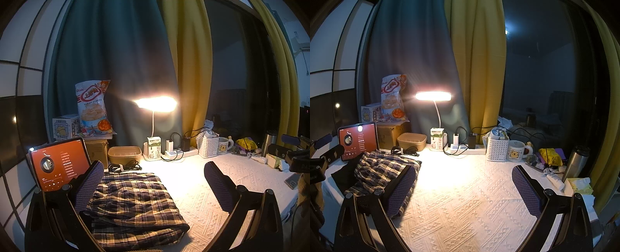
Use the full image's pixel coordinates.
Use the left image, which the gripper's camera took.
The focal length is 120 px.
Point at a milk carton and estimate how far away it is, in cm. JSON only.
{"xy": [154, 148], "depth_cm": 58.8}
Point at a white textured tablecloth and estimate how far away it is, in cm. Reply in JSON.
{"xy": [201, 200], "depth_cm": 31.5}
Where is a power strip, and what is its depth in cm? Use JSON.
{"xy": [180, 152], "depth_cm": 62.9}
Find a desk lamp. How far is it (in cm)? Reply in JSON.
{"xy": [157, 102], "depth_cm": 49.4}
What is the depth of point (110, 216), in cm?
20.8
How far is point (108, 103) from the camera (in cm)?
57.9
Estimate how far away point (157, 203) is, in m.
0.28
